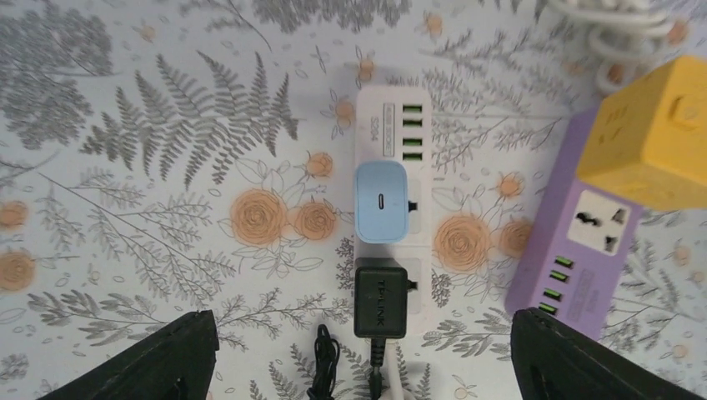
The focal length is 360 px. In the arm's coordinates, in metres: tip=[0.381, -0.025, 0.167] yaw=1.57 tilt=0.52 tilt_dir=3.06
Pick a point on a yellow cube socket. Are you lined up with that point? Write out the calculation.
Yellow cube socket: pixel (644, 156)
Spot straight below the gripper: (355, 282)
Offset right in the picture ≈ 0.141 m
Offset up in the picture ≈ 0.059 m
Picture right, in the arm's axes = (cos(yaw), sin(yaw)) = (cos(1.57), sin(1.57)) = (0.001, 1.000)
Picture up, in the arm's axes = (-sin(yaw), cos(yaw)) = (-1.000, 0.001)
Move = offset right * picture right + offset up * picture up = 0.141 * (0.001, 1.000) + 0.059 * (-1.000, 0.001) = (-0.059, 0.141) m
Target = tip + move = (0.381, -0.025) + (-0.059, 0.141) = (0.322, 0.116) m
Length of the move = sqrt((-0.059)^2 + 0.141^2) = 0.153 m
Lined up (within 0.02 m)? 0.153 >= 0.02, so no
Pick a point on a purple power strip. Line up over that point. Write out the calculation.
Purple power strip: pixel (578, 307)
Spot straight below the gripper: (355, 282)
Offset right in the picture ≈ 0.141 m
Offset up in the picture ≈ -0.026 m
Picture right, in the arm's axes = (cos(yaw), sin(yaw)) = (cos(1.57), sin(1.57)) = (0.001, 1.000)
Picture up, in the arm's axes = (-sin(yaw), cos(yaw)) = (-1.000, 0.001)
Move = offset right * picture right + offset up * picture up = 0.141 * (0.001, 1.000) + (-0.026) * (-1.000, 0.001) = (0.026, 0.141) m
Target = tip + move = (0.381, -0.025) + (0.026, 0.141) = (0.407, 0.116) m
Length of the move = sqrt(0.026^2 + 0.141^2) = 0.143 m
Lined up before the move (within 0.02 m)? 0.143 >= 0.02, so no
